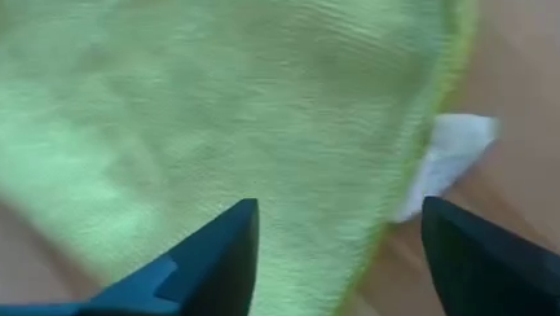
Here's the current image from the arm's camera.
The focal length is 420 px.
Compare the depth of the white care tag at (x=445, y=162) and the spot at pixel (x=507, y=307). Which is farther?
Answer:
the white care tag at (x=445, y=162)
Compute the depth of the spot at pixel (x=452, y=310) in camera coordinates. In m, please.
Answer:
0.088 m
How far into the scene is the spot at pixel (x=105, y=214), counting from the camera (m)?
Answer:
0.175 m
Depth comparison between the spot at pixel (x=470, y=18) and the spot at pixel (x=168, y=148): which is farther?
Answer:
the spot at pixel (x=168, y=148)
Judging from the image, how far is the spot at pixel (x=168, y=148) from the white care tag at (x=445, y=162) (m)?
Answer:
0.102 m
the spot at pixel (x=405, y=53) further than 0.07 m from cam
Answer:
yes
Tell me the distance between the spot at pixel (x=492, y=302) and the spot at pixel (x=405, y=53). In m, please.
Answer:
0.085 m
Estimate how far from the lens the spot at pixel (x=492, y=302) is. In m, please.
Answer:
0.072 m
